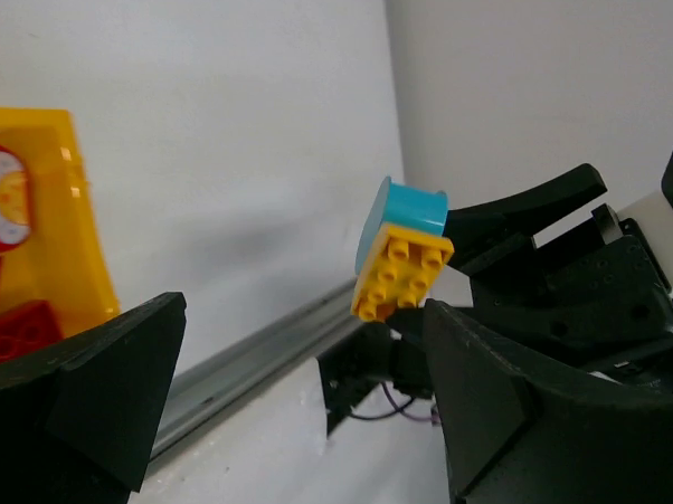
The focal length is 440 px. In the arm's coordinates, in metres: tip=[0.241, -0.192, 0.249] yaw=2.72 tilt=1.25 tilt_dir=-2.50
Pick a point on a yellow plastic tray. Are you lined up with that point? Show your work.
Yellow plastic tray: at (58, 268)
Spot straight below the gripper: (17, 299)
Gap right in the image ≈ 0.010 m
Gap up in the image ≈ 0.019 m
Image right, in the arm's axes = (cos(yaw), sin(yaw)) = (cos(2.72), sin(2.72)) = (-0.912, 0.409)
Image up, in the arm's axes = (-sin(yaw), cos(yaw)) = (-0.409, -0.912)
Move = gap right × image right + gap up × image up = 0.010 × (-0.912, 0.409) + 0.019 × (-0.409, -0.912) = (-0.017, -0.013) m
New position = tip + move = (0.241, -0.192) + (-0.017, -0.013) = (0.224, -0.205) m
Distance to move = √((-0.017)² + (-0.013)²) = 0.021 m
Lined up (within 0.02 m)? 0.021 ≥ 0.02, so no
